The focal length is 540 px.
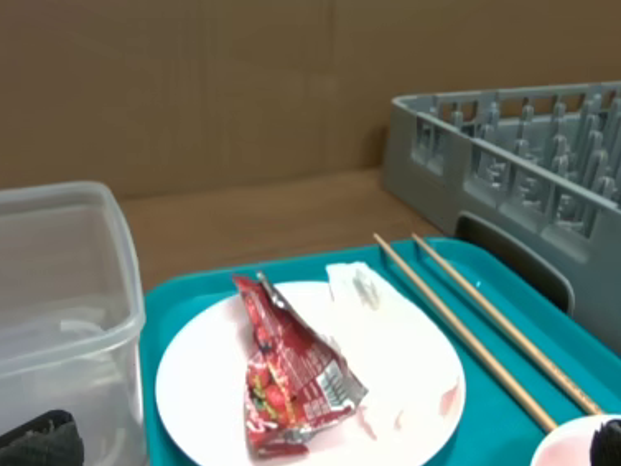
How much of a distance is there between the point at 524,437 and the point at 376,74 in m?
0.464

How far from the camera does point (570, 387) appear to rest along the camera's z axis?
0.329 meters

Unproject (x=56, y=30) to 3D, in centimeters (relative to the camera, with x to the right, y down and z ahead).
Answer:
(-23.0, -18.4, 50.4)

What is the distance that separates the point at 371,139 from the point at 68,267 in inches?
16.33

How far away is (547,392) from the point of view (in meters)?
0.335

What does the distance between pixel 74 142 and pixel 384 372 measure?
39.7 cm

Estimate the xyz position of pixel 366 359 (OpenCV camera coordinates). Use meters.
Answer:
(0.038, 0.084, 0.351)

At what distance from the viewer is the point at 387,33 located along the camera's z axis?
2.062 feet

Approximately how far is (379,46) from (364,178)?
0.511 ft

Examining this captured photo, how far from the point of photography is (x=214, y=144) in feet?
1.989

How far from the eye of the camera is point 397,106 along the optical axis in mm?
593

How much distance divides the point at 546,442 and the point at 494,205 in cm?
27.2

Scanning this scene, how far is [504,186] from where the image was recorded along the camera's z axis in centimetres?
46.7

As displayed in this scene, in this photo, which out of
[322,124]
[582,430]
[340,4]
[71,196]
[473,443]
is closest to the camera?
[582,430]

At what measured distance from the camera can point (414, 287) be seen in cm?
43.5

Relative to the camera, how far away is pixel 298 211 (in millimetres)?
580

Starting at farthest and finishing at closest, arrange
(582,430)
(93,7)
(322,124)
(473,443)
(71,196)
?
(322,124) > (93,7) > (71,196) > (473,443) > (582,430)

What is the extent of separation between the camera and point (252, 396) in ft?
1.017

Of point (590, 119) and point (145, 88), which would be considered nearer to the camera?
point (145, 88)

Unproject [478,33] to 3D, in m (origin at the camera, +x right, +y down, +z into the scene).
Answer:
(0.214, -0.253, 0.675)

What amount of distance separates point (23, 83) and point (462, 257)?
435 millimetres

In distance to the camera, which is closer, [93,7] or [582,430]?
[582,430]

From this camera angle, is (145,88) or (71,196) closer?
(71,196)
